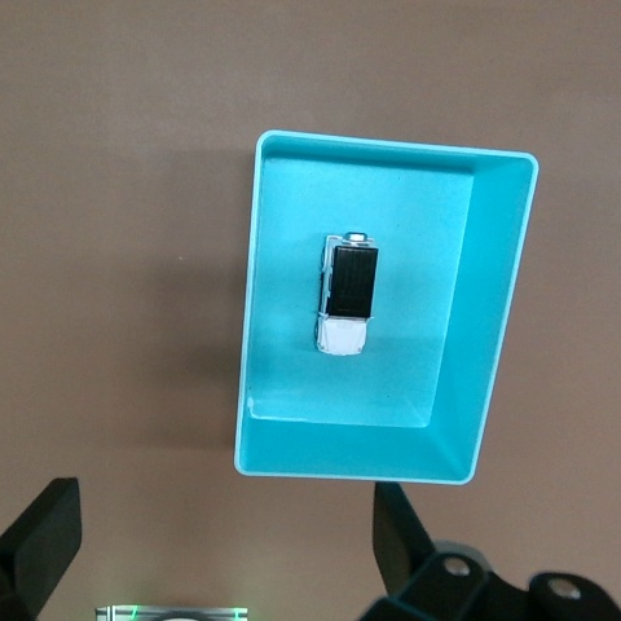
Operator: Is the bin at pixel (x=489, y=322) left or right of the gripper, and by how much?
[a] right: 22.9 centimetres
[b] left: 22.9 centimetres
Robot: a
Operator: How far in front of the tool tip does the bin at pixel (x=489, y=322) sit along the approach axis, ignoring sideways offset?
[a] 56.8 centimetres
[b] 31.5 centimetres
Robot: b
